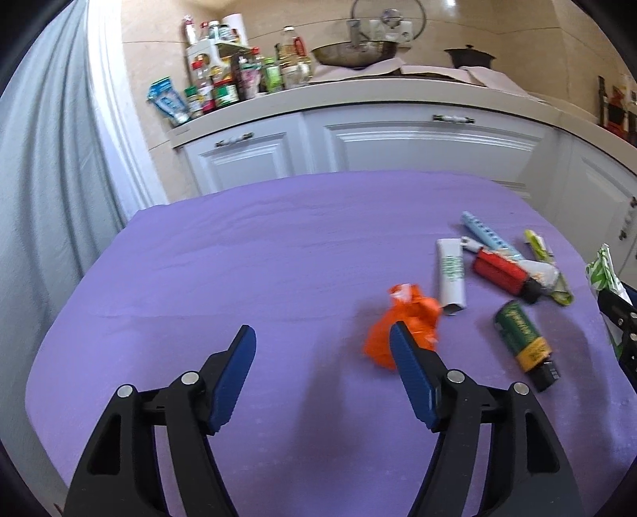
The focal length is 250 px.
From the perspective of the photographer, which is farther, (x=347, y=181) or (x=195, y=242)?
(x=347, y=181)

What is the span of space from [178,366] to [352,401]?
13.9 cm

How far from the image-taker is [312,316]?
187 millimetres

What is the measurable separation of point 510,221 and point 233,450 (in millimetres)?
360

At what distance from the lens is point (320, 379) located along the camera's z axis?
0.479 ft

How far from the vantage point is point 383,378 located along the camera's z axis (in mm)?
139

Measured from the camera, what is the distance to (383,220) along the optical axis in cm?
27.3

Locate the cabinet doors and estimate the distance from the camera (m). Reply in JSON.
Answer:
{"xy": [417, 147], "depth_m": 0.563}

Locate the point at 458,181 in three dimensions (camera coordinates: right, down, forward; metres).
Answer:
(0.219, -0.138, 0.331)

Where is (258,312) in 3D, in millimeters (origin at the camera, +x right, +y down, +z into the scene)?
(-53, 38, 197)

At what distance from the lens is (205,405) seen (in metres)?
0.062

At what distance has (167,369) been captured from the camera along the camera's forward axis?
0.160 m

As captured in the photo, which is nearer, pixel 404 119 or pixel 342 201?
pixel 342 201

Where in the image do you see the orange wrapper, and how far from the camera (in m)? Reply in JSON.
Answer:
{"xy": [417, 310], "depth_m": 0.126}

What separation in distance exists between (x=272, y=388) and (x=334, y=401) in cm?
4.2

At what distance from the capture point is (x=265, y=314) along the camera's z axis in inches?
7.63

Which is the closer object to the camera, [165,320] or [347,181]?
[165,320]

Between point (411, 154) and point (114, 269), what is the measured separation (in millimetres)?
721

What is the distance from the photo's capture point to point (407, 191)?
317mm
